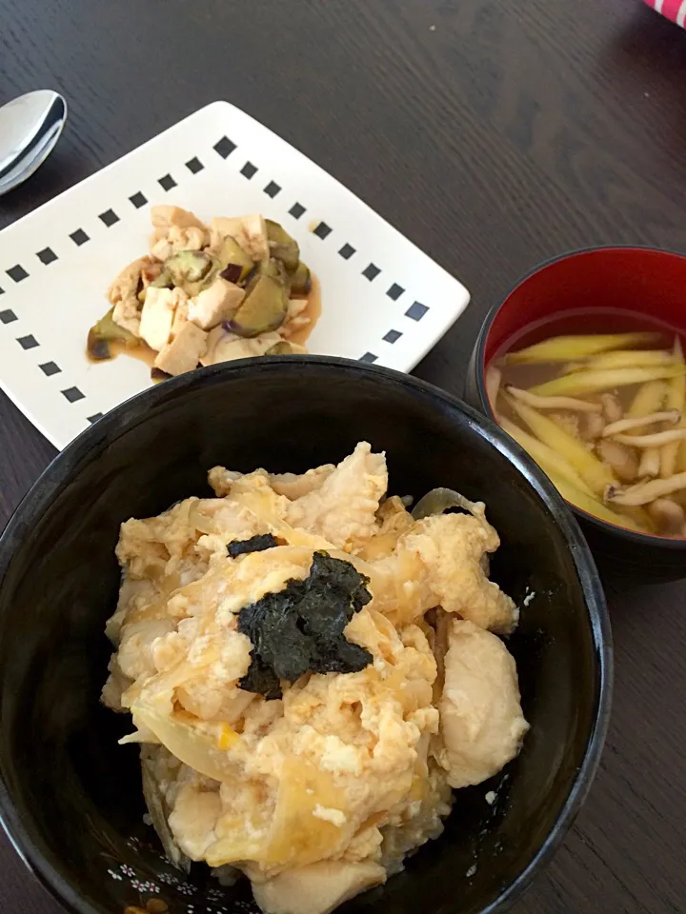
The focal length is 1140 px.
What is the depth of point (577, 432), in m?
0.388
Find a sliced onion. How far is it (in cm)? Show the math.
Position in the image: (188, 744)
Opposite edges: (133, 705), (234, 775)
Size in the image = √((234 - 133)² + (775 - 705)²) = 123 px
Real size ≈ 3.1 cm
Depth = focal length · real size / size in the image = 1140 · 3.1 / 123 = 28.7 cm
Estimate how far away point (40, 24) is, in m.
0.495
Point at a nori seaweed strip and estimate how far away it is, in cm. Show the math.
Position in the image: (305, 626)
Opposite edges: (246, 689), (358, 573)
Size in the image = √((358 - 246)² + (689 - 573)²) = 161 px
Real size ≈ 4.1 cm
Depth = focal length · real size / size in the image = 1140 · 4.1 / 161 = 29.0 cm
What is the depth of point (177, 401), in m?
0.311
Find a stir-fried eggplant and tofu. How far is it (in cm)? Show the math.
Position in the image: (208, 293)
Opposite edges: (91, 327), (309, 270)
Size in the image = √((309 - 91)² + (327 - 270)²) = 225 px
Real size ≈ 8.6 cm
Depth = focal length · real size / size in the image = 1140 · 8.6 / 225 = 43.6 cm
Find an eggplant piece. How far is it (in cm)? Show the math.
Position in the image: (261, 307)
Opposite edges: (241, 335), (279, 282)
Size in the image = √((279 - 241)² + (335 - 282)²) = 65 px
Real size ≈ 2.5 cm
Depth = focal length · real size / size in the image = 1140 · 2.5 / 65 = 43.8 cm
